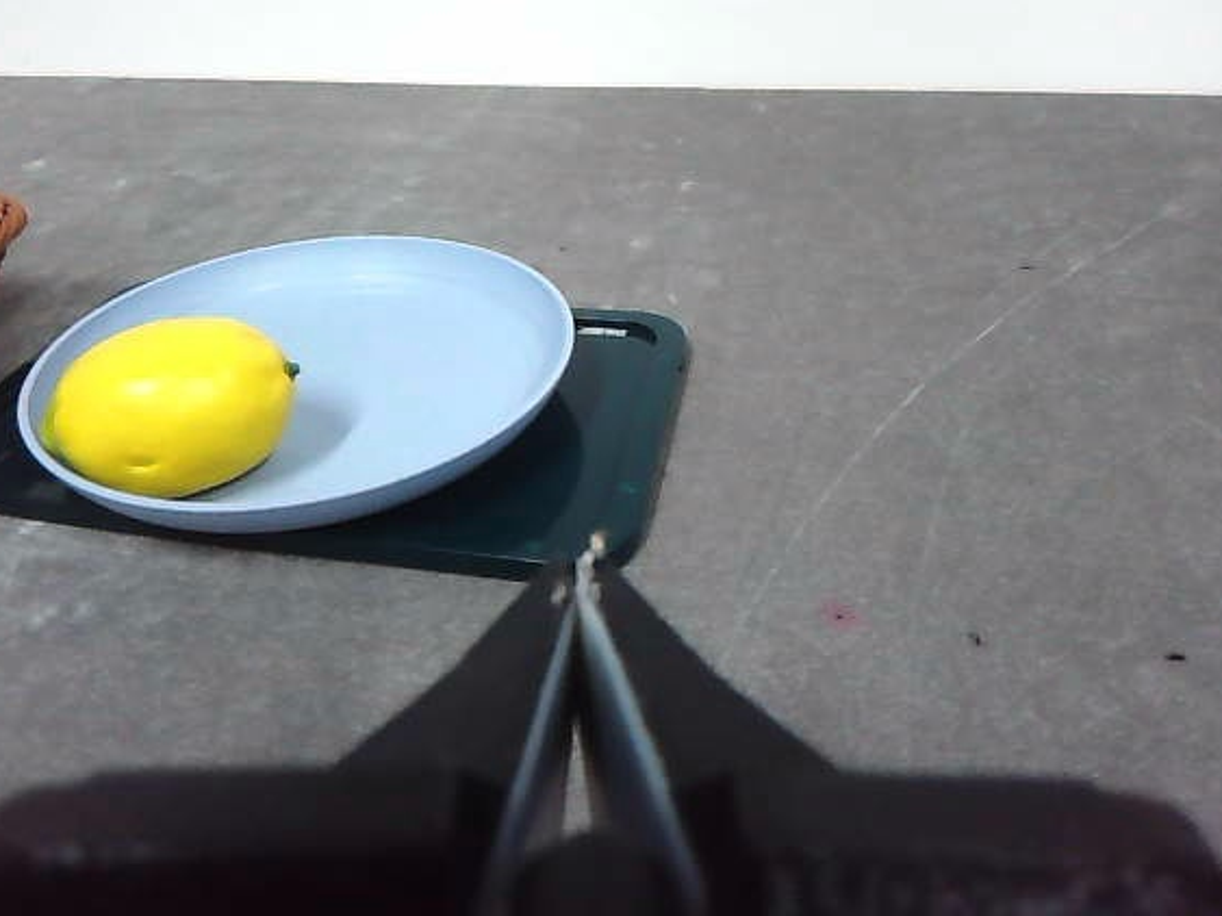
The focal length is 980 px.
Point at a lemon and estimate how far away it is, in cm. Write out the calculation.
Location: (172, 406)
Endpoints: (166, 320), (166, 498)
Size in pixels = 498 - 320 = 178 px
Real size: about 5.8 cm
Depth = focal length * real size / size in pixels = 980 * 5.8 / 178 = 31.9 cm
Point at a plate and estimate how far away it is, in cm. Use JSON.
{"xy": [437, 341], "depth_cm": 40.0}
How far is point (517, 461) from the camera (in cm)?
34.6
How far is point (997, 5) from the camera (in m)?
0.668
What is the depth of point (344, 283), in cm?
43.7
